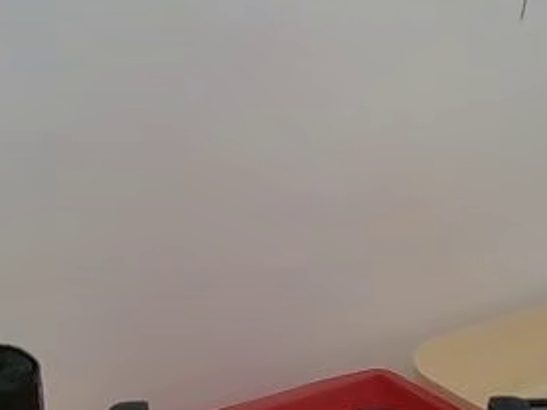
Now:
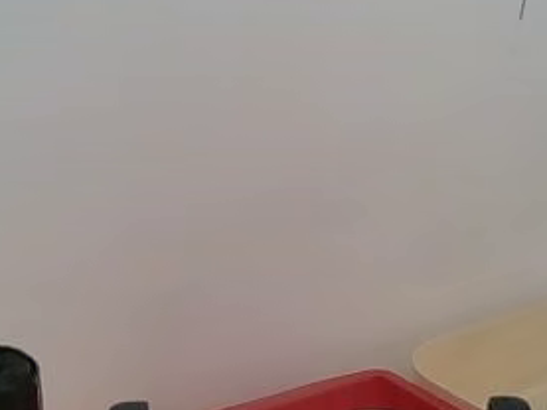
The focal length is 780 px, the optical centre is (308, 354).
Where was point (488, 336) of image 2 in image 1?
[489, 335]
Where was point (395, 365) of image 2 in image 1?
[396, 364]
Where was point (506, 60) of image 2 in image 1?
[507, 59]
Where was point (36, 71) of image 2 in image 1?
[38, 70]
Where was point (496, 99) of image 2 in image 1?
[498, 99]
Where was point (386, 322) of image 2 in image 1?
[387, 321]
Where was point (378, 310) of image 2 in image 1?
[379, 310]
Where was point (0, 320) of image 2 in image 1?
out of view
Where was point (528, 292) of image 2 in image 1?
[529, 292]
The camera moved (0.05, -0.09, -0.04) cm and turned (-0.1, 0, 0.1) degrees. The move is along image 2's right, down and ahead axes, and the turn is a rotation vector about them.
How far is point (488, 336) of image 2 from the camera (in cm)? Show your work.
In image 1: (489, 335)
Lens distortion: small
With the camera's turn undone = (489, 335) rotated by (0.1, 0, -0.1) degrees = (489, 333)
Disparity in y = 333 - 336 = -3 px, too small to triangulate
Depth: about 70.5 cm
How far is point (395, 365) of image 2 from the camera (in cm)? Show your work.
In image 1: (396, 364)
Lens distortion: small
With the camera's turn undone = (396, 364) rotated by (0.1, 0, -0.1) degrees = (396, 362)
Disparity in y = 362 - 365 = -3 px, too small to triangulate
Depth: about 68.7 cm
